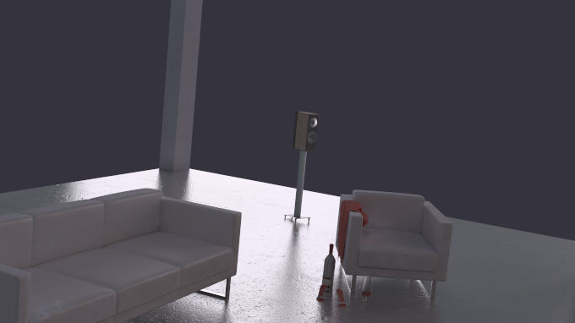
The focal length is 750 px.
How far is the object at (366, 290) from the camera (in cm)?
660.6
